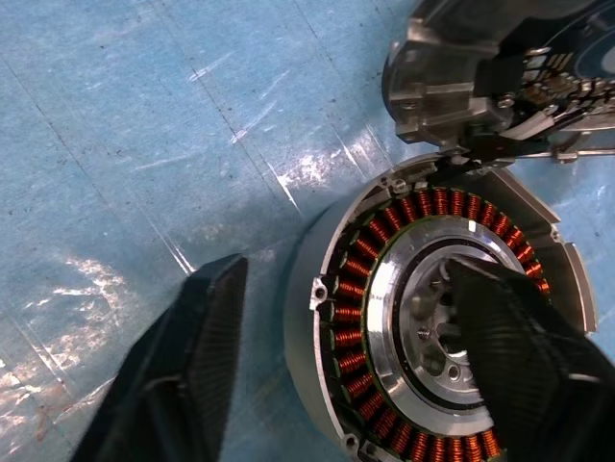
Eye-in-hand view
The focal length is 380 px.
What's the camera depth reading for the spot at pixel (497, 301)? 7.8 cm
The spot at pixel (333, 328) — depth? 9.8 cm
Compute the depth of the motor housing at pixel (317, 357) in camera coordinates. 8.7 cm
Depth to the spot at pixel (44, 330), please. 9.8 cm
